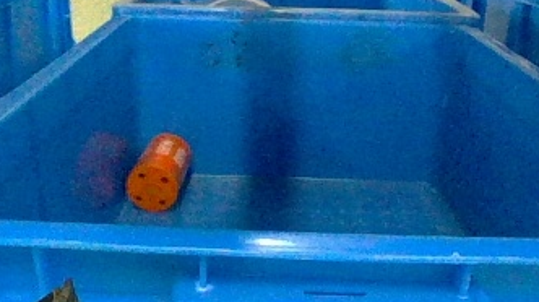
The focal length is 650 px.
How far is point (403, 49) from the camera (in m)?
0.595
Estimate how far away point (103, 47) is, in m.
0.499
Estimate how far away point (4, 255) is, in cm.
20.8
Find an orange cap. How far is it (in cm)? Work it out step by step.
Position in the image: (161, 172)
Edges: (144, 210), (174, 133)
Span in pixels = √((174 - 144)² + (210 - 133)²) = 83 px
True span ≈ 7.6 cm
Depth = focal length · true span / span in pixels = 650 · 7.6 / 83 = 59.5 cm
